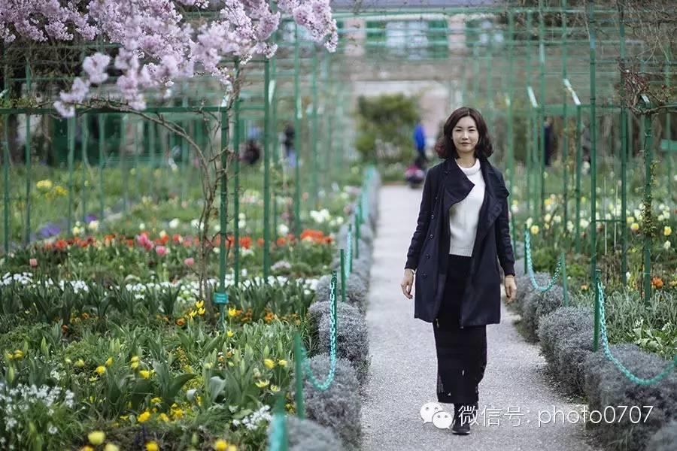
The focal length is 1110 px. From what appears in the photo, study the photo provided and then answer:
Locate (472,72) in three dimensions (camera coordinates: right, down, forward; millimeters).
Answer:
(2458, -2803, 20297)

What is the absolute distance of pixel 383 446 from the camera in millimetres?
5090

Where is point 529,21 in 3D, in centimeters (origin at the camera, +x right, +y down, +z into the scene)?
(181, -193, 1050)

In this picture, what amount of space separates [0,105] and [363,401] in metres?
2.85

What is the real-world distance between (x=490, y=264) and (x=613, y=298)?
2.00m

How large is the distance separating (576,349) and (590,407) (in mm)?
587

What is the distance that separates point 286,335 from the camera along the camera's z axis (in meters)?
6.01

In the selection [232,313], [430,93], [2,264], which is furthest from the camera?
[430,93]

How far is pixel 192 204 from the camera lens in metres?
15.2

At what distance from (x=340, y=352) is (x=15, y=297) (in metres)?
2.34

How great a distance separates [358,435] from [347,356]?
2.89 ft

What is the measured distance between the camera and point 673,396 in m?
4.61

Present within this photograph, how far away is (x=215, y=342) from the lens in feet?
19.0

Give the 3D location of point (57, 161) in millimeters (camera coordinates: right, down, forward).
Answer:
(-3889, -880, 15344)

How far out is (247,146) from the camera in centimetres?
2447

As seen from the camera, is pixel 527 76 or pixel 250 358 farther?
pixel 527 76

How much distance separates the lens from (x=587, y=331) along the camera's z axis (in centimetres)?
584

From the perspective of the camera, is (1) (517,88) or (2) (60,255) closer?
(2) (60,255)

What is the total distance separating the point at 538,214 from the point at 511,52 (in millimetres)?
1790

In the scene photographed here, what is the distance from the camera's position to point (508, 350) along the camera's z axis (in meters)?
7.25

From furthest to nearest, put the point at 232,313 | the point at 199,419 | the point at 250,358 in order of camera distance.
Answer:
the point at 232,313 → the point at 250,358 → the point at 199,419

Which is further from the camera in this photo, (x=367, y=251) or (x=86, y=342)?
(x=367, y=251)

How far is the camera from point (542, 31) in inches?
400
